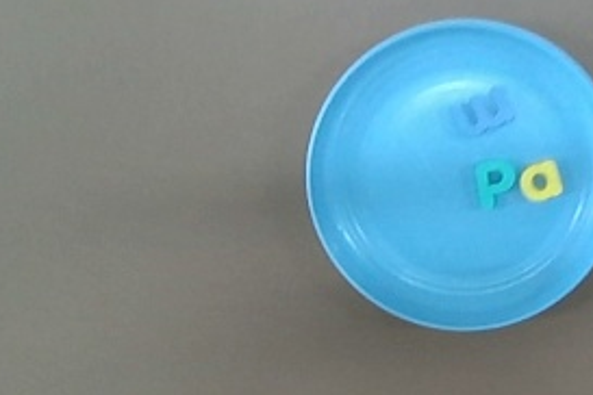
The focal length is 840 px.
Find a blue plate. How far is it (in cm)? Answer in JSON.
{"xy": [468, 157], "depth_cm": 53.9}
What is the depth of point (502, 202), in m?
0.543
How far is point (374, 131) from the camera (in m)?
0.535
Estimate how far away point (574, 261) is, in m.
0.536
